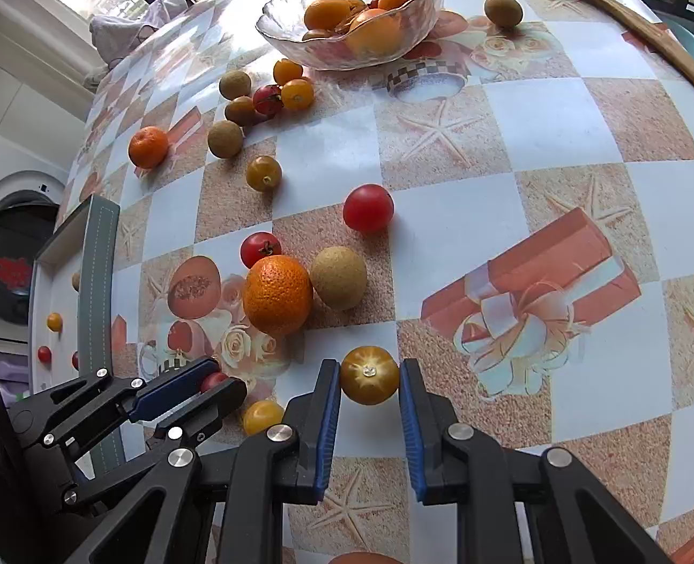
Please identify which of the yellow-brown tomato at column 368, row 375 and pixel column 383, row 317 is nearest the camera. the yellow-brown tomato at column 368, row 375
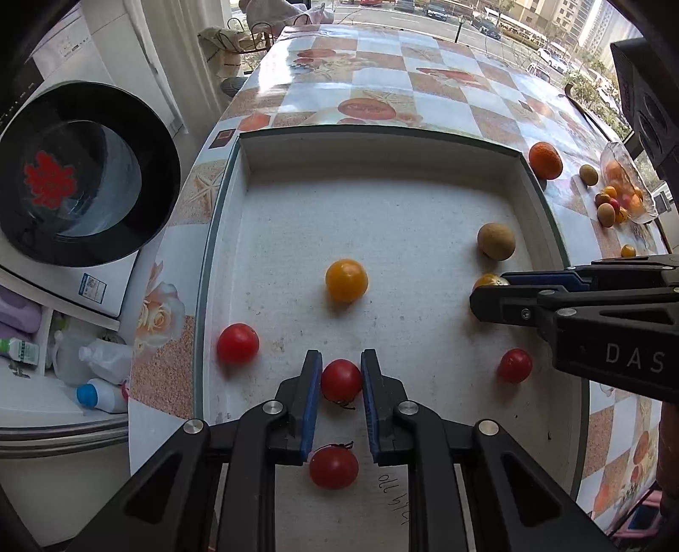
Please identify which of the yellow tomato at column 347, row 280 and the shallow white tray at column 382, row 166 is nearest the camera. the yellow tomato
